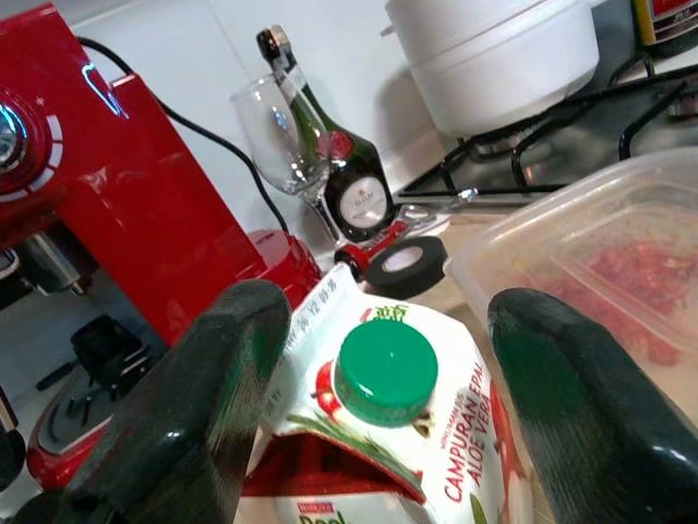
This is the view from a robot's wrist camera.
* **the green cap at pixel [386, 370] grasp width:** 24 mm
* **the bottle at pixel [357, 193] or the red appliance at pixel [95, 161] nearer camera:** The red appliance
